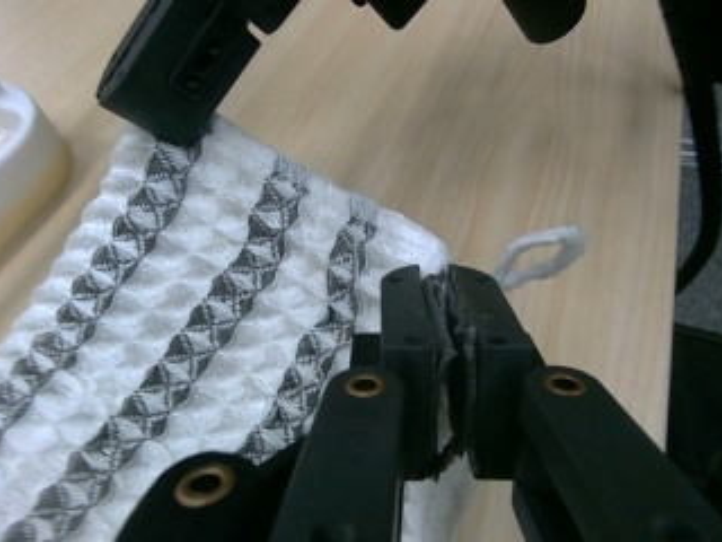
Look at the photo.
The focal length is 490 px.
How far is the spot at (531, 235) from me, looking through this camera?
Somewhere near 15.9 cm.
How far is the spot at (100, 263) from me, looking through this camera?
Somewhere near 15.6 cm.
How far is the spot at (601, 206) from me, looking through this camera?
Somewhere near 17.7 cm.
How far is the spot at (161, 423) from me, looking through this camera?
Somewhere near 14.1 cm.
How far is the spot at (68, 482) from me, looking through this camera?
Somewhere near 13.4 cm.
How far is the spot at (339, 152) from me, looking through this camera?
Somewhere near 20.8 cm.
